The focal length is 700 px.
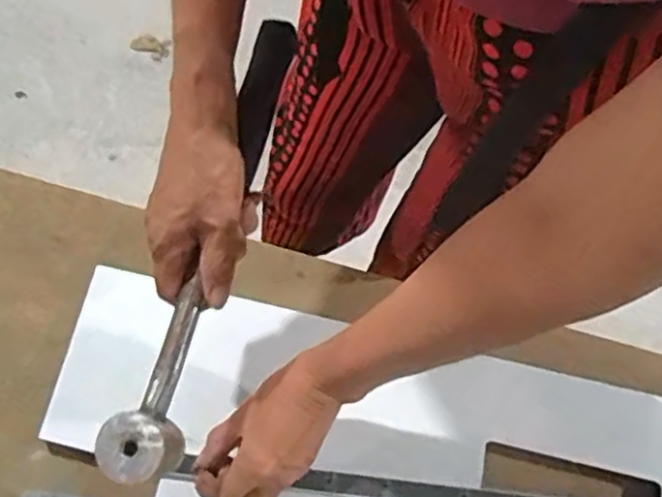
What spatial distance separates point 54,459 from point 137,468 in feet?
0.634

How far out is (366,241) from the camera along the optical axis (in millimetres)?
1133

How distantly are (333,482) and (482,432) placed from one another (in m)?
0.124

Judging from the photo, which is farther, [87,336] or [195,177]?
[87,336]

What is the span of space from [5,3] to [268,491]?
1267 mm

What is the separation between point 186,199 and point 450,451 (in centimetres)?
30.1

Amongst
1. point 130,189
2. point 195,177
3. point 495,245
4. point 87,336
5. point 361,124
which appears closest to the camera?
point 495,245

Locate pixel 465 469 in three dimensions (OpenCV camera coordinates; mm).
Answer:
(100, 168, 552)

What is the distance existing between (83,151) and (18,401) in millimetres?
825

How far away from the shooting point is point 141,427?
0.386m

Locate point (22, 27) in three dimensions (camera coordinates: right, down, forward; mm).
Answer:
(-617, -442, 1341)

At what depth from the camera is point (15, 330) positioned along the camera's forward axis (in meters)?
0.565

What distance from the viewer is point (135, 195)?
4.160 feet

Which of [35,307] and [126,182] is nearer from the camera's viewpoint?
[35,307]

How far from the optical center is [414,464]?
0.551 metres

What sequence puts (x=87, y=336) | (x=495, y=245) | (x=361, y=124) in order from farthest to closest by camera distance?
1. (x=361, y=124)
2. (x=87, y=336)
3. (x=495, y=245)

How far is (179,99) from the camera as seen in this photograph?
1.271 feet

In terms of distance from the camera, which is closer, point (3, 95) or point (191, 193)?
point (191, 193)

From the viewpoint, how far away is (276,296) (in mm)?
597

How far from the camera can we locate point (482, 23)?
1.187 ft

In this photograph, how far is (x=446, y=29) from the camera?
0.390 m

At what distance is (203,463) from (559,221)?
31.7 centimetres

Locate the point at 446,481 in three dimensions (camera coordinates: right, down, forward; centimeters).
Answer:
(8.6, 17.7, 54.7)
